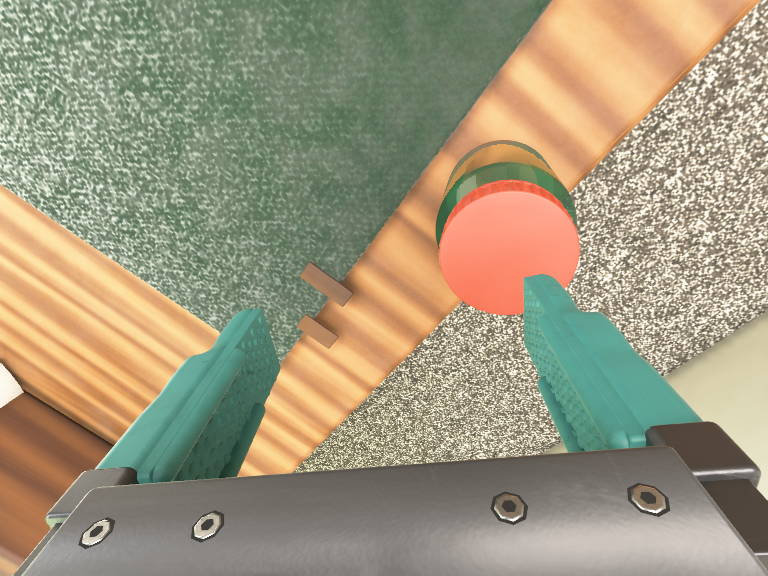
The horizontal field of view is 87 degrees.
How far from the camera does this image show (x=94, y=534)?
2.40 inches

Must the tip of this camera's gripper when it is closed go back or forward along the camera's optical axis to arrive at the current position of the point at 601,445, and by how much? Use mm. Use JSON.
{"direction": "back", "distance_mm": 65}

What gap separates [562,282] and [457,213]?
0.06m

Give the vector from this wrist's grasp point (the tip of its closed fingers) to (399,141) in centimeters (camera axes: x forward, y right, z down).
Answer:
(15.7, 0.8, -12.5)

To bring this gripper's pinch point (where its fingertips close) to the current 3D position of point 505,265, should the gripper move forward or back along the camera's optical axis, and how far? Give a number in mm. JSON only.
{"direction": "forward", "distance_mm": 54}

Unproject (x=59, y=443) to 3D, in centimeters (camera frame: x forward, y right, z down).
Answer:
(55.3, -44.0, 21.1)

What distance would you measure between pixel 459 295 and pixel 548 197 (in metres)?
0.07

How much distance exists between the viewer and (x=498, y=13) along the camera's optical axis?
10.28 inches

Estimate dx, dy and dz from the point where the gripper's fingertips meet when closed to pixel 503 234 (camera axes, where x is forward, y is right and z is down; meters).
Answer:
(0.047, 0.055, -0.040)

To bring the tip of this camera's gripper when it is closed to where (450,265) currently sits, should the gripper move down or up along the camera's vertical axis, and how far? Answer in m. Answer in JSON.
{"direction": "up", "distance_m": 0.026}

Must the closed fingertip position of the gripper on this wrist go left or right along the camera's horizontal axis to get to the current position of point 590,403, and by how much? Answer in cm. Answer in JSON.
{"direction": "right", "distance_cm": 4.0}

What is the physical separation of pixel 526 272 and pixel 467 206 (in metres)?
0.05

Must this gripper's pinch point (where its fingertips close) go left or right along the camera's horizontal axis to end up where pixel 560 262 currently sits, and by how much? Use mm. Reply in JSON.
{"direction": "right", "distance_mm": 83}

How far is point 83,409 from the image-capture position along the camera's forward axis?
1.868 ft

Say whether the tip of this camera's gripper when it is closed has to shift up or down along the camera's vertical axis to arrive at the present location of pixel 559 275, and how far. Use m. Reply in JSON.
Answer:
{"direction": "up", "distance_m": 0.020}

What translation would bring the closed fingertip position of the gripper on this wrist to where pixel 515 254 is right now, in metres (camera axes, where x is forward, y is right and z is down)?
(0.051, 0.062, -0.031)

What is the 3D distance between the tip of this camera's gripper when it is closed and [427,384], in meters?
1.23

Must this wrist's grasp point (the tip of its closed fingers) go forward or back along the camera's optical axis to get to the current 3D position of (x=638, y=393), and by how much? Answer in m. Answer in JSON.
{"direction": "back", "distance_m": 0.070}

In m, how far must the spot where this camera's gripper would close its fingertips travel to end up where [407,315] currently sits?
0.24

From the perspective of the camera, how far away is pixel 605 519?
5.2cm
